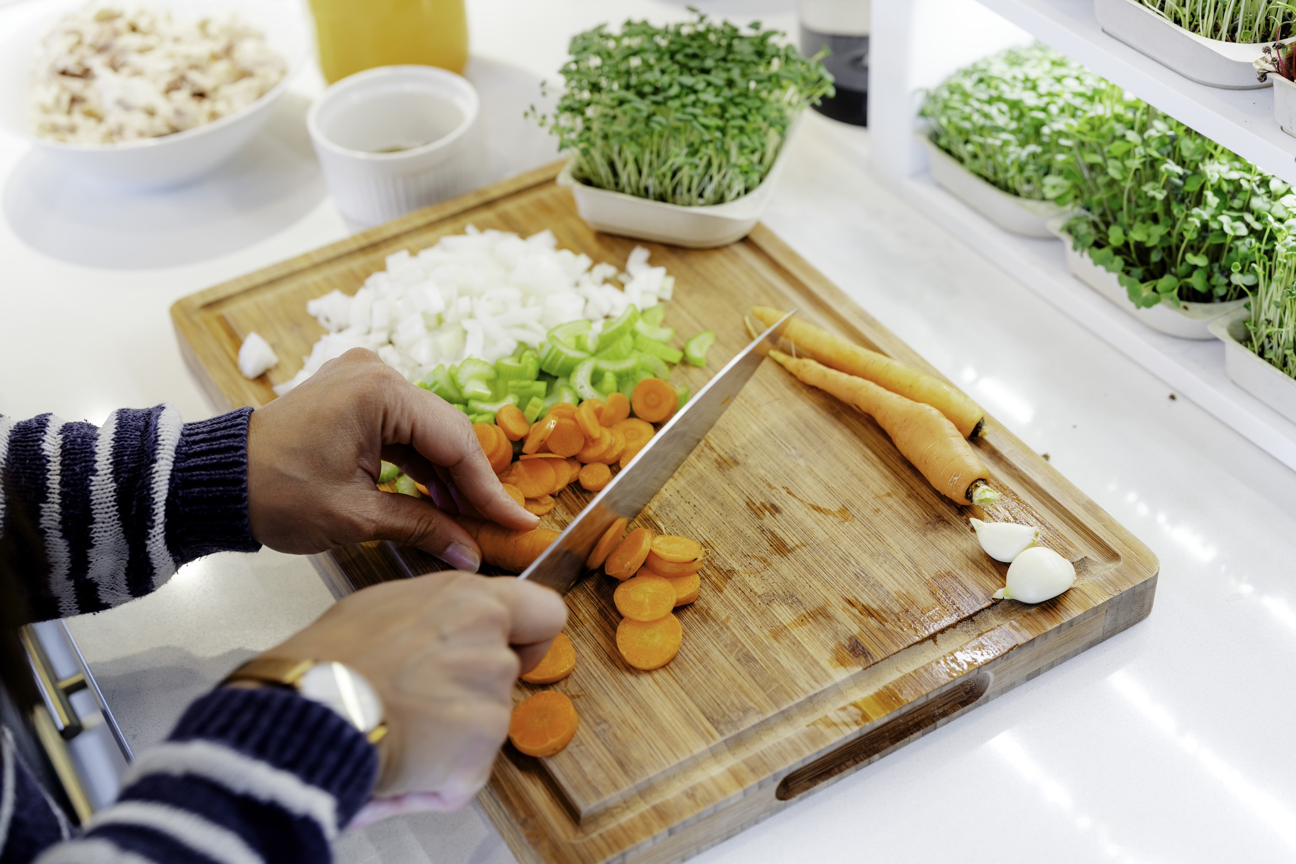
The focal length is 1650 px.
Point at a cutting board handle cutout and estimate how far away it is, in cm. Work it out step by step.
Pixel: (885, 737)
Edges: (776, 794), (992, 677)
Size in the image = √((992 - 776)² + (794 - 677)²) = 246 px
True size ≈ 10.5 cm
Distance from the camera = focal length × true size / size in the image = 1650 × 10.5 / 246 = 70.4 cm
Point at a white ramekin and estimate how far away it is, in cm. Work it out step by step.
Pixel: (396, 123)
Edges: (321, 163), (478, 113)
Size in the image = √((478 - 321)² + (163 - 113)²) = 165 px
True size ≈ 9.7 cm
Distance from the camera = focal length × true size / size in the image = 1650 × 9.7 / 165 = 97.0 cm
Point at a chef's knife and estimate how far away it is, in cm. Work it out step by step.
Pixel: (648, 468)
Edges: (542, 585), (794, 310)
Size in the image = √((794 - 542)² + (585 - 310)²) = 373 px
True size ≈ 16.9 cm
Distance from the camera = focal length × true size / size in the image = 1650 × 16.9 / 373 = 74.8 cm
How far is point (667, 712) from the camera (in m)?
0.70
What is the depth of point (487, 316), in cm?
84.5
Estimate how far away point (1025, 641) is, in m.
0.71
